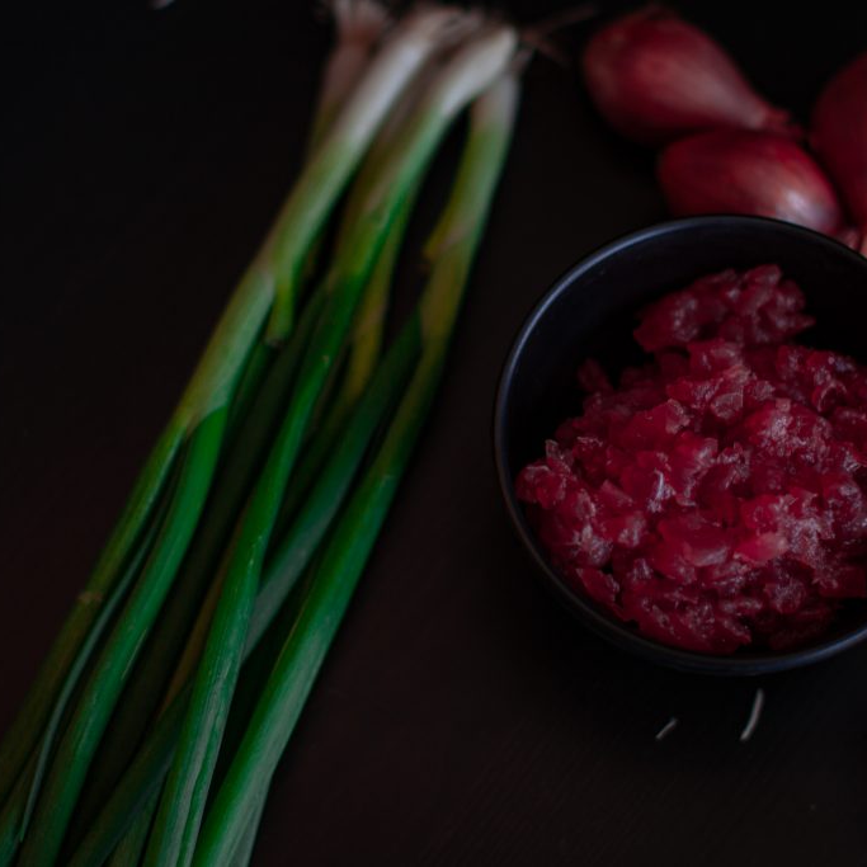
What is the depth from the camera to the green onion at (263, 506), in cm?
50.4
